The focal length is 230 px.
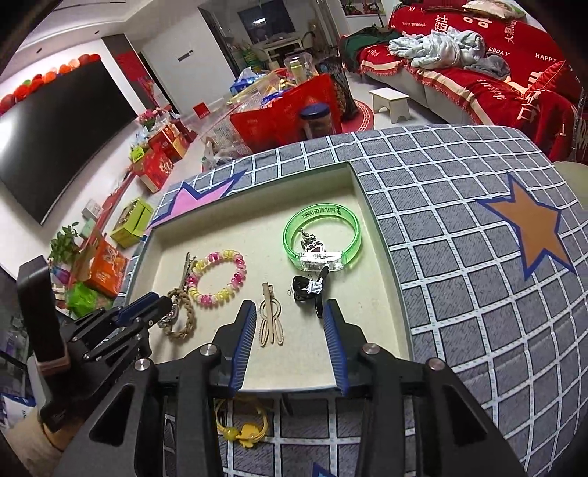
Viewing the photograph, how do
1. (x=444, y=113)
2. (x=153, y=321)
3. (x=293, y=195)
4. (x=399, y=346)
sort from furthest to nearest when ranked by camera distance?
(x=444, y=113)
(x=293, y=195)
(x=153, y=321)
(x=399, y=346)

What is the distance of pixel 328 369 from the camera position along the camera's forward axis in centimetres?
15.2

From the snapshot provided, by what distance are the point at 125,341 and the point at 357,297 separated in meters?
0.199

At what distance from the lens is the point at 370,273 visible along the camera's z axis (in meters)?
0.185

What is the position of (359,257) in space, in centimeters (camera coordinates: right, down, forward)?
(6.5, 0.5, 19.7)

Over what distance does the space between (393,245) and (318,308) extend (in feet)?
0.298

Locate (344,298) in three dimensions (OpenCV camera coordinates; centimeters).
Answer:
(4.7, 3.9, 18.1)

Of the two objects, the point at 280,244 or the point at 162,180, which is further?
the point at 162,180

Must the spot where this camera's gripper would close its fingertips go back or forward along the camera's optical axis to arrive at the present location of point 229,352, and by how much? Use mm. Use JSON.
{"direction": "back", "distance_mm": 51}

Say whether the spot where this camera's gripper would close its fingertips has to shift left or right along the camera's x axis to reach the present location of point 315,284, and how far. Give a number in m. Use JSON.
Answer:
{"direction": "right", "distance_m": 0.021}

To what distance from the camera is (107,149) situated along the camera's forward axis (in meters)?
1.661

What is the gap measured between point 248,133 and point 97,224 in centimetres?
159.9

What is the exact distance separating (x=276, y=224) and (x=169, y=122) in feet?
8.710

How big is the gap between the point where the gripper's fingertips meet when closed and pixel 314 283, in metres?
0.054

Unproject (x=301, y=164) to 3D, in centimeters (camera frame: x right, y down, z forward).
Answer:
(2.1, -13.0, 32.0)

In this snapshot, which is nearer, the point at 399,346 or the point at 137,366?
the point at 137,366

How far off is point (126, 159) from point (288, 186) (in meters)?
2.703

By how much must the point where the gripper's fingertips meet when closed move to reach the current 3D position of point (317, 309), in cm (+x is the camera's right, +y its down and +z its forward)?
(2.3, 1.0, 4.8)

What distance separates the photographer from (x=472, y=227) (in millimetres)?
170

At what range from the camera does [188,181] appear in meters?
0.419

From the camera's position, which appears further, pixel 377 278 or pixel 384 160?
pixel 384 160

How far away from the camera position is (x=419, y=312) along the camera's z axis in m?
0.152

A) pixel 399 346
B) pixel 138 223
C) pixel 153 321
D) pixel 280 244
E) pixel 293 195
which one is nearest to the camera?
pixel 399 346

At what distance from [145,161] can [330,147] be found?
6.944 ft

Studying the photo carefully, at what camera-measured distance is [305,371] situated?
0.514 ft

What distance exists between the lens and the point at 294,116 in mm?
588

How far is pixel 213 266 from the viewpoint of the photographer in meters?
0.248
